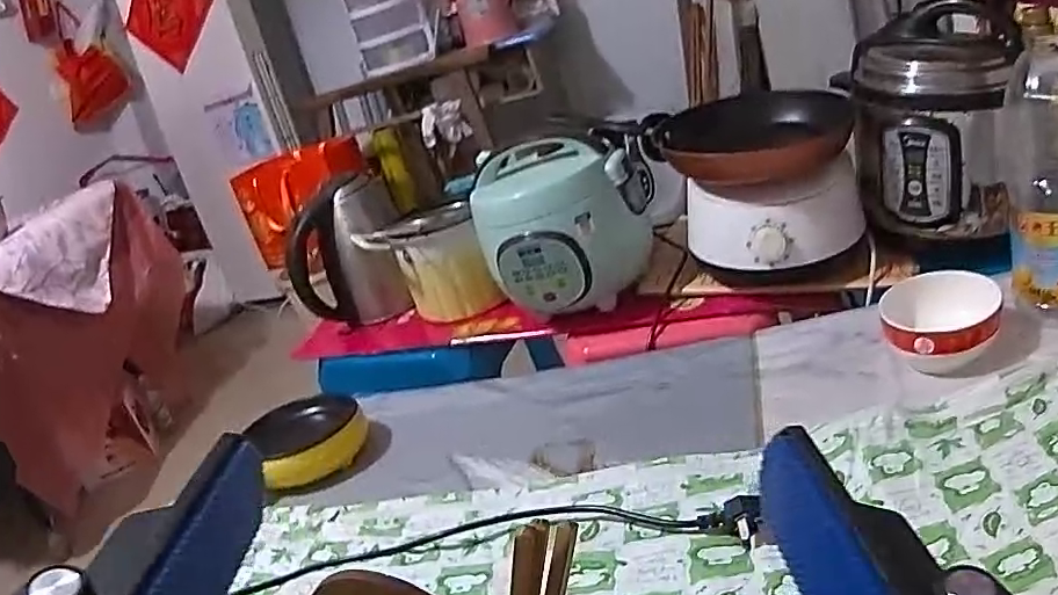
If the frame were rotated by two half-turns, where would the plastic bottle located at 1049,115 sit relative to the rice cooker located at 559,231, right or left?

right

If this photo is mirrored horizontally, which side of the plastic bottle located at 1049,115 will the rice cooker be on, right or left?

right

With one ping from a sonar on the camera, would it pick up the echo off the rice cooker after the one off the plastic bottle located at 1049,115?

yes

